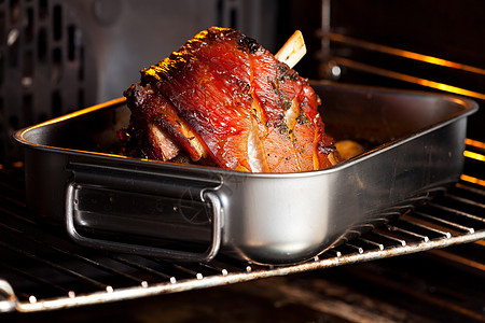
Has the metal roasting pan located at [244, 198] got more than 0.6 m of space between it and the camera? yes
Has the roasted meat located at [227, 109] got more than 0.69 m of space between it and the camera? yes
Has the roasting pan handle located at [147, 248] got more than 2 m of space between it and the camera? no
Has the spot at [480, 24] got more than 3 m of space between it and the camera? no
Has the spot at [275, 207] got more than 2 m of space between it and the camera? no
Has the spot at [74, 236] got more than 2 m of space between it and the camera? no
